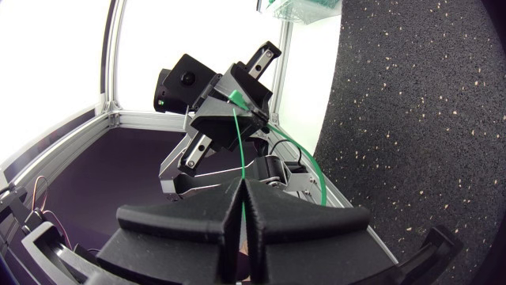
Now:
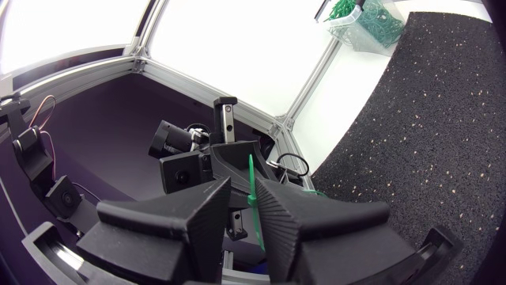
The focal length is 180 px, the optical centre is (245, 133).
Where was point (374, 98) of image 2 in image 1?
[341, 60]
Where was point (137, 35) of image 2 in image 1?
[102, 92]
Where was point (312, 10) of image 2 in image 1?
[252, 4]
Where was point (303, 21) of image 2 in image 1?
[249, 17]
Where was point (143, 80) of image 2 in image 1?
[124, 131]
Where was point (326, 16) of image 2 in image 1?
[266, 3]
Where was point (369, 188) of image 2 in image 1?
[370, 147]
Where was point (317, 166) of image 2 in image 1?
[314, 148]
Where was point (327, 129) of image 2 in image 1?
[310, 108]
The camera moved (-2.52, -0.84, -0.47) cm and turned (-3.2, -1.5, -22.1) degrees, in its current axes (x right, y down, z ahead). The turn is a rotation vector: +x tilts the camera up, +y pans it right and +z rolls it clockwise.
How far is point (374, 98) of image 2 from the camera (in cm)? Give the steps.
Same point in image 1: (341, 60)
Lens distortion: too large to triangulate
Depth ≈ 35.3 cm
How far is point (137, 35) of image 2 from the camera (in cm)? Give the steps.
Same point in image 1: (102, 92)
Lens distortion: too large to triangulate
Depth ≈ 59.5 cm
